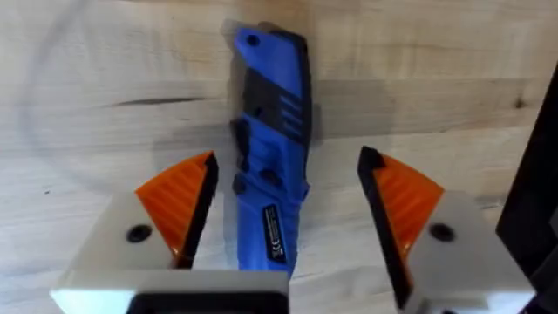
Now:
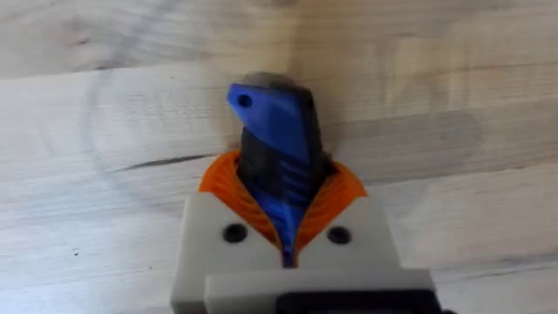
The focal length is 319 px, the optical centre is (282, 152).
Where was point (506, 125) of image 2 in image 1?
[438, 96]
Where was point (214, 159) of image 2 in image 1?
[205, 102]
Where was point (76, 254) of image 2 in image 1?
[46, 192]
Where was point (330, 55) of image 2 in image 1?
[316, 18]
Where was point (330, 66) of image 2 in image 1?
[316, 29]
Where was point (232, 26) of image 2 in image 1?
out of view
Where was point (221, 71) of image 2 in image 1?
[221, 18]
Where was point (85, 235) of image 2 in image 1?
[60, 172]
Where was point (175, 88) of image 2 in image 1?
[175, 29]
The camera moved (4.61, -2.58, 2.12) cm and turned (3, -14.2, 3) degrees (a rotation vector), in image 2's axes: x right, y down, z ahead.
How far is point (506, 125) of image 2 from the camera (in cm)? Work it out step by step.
In image 1: (438, 96)
Lens distortion: small
Corrected for the turn = (438, 96) rotated by (-3, 14.2, -3) degrees = (546, 93)
Parallax in x = 546 − 506 = 40 px
Pixels from centre = 546 − 282 = 264 px
Depth = (focal length × move right − pixels from centre × move ahead) / parallax = (319 × 4.61 − 264 × 2.12) / 40 = (1470.59 − 559.68) / 40 = 910.91 / 40 = 22.8 cm
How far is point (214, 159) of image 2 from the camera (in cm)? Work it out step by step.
In image 1: (205, 102)
Lens distortion: small
Corrected for the turn = (205, 102) rotated by (-3, 14.2, -3) degrees = (284, 122)
Parallax in x = 284 − 214 = 70 px
Pixels from centre = 284 − 282 = 2 px
Depth = (focal length × move right − pixels from centre × move ahead) / parallax = (319 × 4.61 − 2 × 2.12) / 70 = (1470.59 − 4.24) / 70 = 1466.35 / 70 = 20.9 cm
